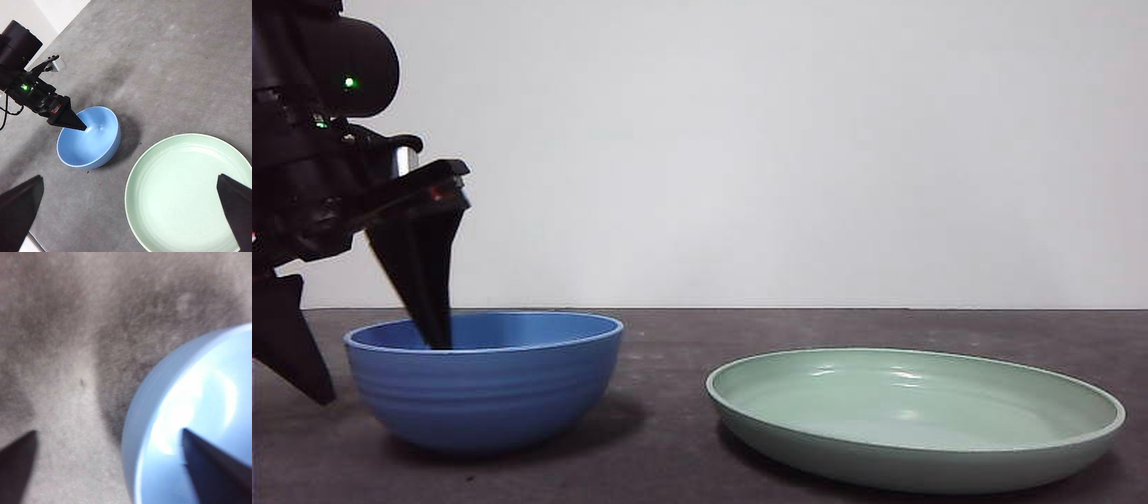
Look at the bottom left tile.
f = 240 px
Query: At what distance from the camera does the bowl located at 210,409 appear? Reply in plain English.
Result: It's roughly 16.6 centimetres from the lens.
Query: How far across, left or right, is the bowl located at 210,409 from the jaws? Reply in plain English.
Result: It comes to 6.9 centimetres to the right.
